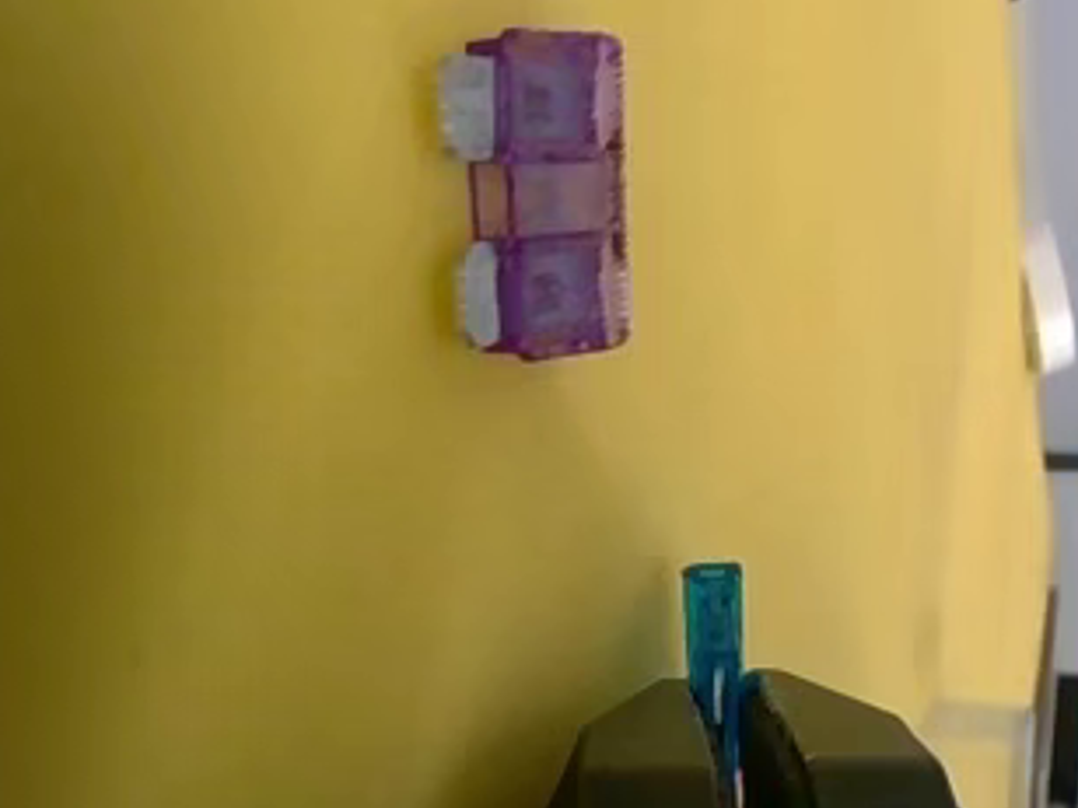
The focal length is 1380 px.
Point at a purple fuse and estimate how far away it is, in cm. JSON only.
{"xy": [533, 96], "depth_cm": 8.3}
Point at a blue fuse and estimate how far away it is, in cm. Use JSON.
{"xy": [712, 585], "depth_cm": 10.9}
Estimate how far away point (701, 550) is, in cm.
12.9
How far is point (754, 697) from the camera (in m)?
0.100
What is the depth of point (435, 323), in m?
0.082
